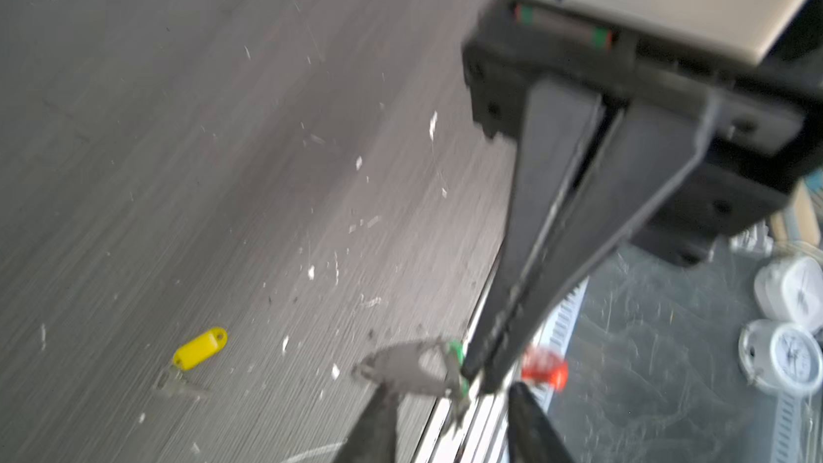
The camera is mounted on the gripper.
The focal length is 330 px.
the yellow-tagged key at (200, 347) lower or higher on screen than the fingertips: higher
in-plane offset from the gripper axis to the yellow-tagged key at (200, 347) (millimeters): 251 left, 177 down
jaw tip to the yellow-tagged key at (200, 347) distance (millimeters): 359
